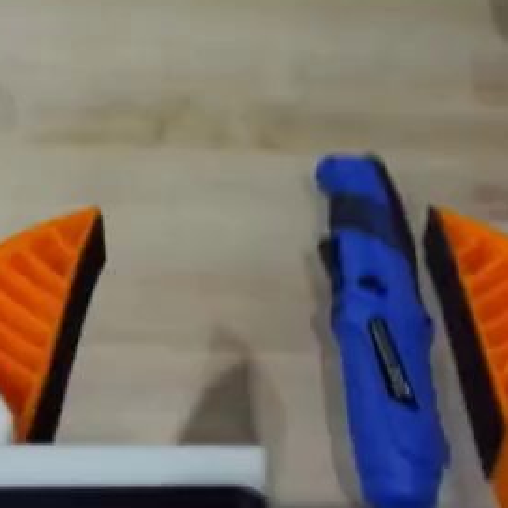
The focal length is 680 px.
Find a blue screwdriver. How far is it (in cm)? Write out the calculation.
Position in the image: (368, 249)
Edge pixels: (339, 343), (433, 328)
Span in the image = sqrt((433 - 339)^2 + (343 - 328)^2) = 95 px
Physical span ≈ 5.2 cm
Distance from the camera = focal length * physical span / span in the image = 680 * 5.2 / 95 = 37.2 cm
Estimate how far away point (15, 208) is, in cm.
44.2
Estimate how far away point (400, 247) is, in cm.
39.1
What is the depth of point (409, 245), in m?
0.40
